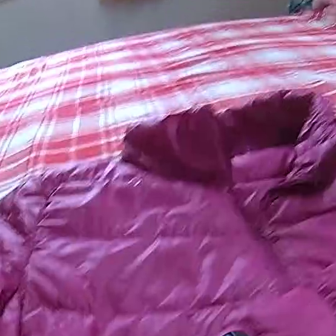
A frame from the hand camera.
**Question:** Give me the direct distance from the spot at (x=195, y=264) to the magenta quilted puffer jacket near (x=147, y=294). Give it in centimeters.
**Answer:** Roughly 3.8 centimeters.

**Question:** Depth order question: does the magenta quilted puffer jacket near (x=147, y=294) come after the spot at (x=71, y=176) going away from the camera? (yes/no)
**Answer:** No

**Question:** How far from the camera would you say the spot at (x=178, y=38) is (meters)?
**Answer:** Depth: 1.052 meters.

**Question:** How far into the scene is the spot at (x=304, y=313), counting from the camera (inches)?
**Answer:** Roughly 7.3 inches.

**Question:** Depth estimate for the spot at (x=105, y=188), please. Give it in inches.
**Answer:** The spot at (x=105, y=188) sits about 11.6 inches away.

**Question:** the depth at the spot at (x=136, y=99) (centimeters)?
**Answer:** The spot at (x=136, y=99) sits about 61.2 centimeters away.

